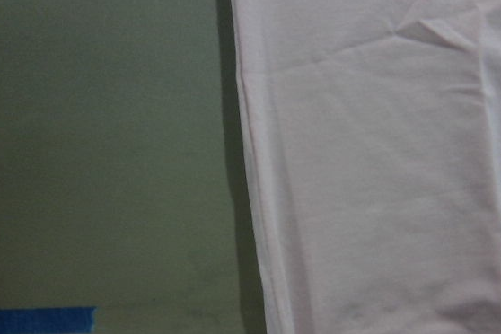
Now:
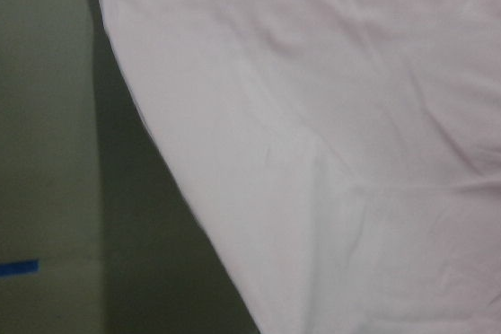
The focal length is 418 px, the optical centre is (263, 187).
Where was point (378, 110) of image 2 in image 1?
out of view
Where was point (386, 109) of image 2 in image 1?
out of view
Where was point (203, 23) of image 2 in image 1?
out of view
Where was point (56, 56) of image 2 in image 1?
out of view
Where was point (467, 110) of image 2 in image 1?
out of view
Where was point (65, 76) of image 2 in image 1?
out of view
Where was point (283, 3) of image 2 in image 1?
out of view
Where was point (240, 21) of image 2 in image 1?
out of view
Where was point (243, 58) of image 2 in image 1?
out of view
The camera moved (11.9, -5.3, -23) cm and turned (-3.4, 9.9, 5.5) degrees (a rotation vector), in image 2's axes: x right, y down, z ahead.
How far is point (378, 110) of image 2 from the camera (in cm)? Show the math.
In image 1: out of view, so can't triangulate
Depth ≈ 43.2 cm
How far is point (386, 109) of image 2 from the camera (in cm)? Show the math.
In image 1: out of view, so can't triangulate
Depth ≈ 43.3 cm
